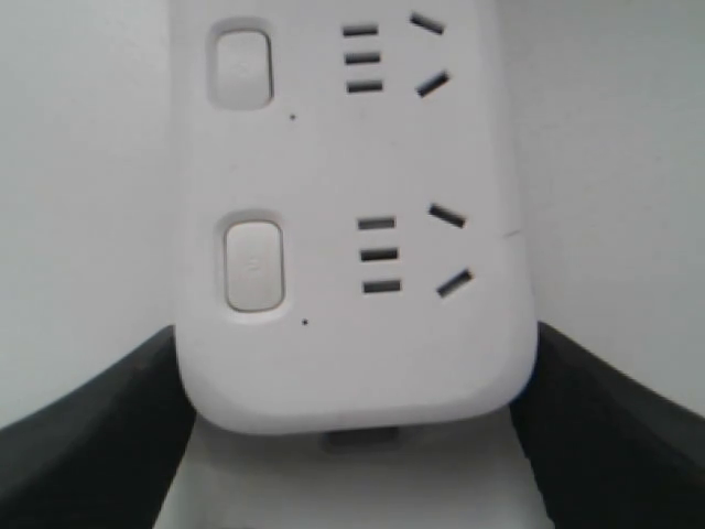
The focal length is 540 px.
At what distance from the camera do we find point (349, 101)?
0.106 m

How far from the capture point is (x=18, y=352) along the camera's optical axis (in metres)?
0.134

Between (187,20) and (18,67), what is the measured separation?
67 mm

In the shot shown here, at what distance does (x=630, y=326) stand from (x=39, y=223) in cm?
15.3

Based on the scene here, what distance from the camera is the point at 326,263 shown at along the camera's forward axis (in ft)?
0.326

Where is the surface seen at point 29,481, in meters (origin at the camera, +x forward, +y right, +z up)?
(0.068, -0.040, -0.030)

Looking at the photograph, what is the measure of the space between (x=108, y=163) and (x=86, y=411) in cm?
8.0

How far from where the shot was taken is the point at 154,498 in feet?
0.333

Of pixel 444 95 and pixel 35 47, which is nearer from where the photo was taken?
pixel 444 95

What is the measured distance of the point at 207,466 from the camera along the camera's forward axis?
5.10 inches

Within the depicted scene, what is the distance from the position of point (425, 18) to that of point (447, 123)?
0.023 m

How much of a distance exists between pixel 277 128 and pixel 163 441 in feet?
0.206

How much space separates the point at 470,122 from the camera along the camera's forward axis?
10.5cm

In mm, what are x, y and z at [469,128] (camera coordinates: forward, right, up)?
(105, 23, 22)

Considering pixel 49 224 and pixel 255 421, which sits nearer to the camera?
pixel 255 421

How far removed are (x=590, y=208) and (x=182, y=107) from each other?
105 millimetres

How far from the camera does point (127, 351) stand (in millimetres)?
134

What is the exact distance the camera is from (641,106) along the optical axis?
0.494ft

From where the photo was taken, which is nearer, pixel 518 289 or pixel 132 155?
pixel 518 289

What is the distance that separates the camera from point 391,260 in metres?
0.100

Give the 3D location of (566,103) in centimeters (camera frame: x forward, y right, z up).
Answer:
(15.0, 5.9, 3.8)
